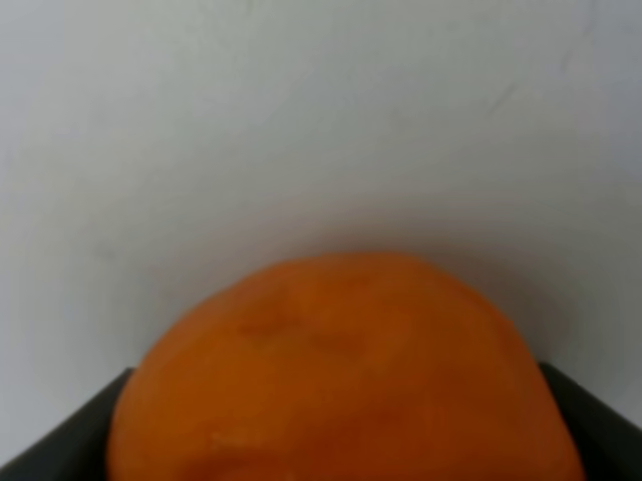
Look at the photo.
[INFO] estimated depth of the spot at [202, 218] (mm): 119
[INFO] deeper object, the spot at [247, 334] vs the spot at [188, 160]: spot at [188, 160]
[INFO] nearer item, the spot at [84, 364] vs the spot at [47, 94]: spot at [47, 94]
[INFO] distance camera to the spot at [487, 209] (mm): 119
[INFO] the spot at [513, 203] depth (mm): 119
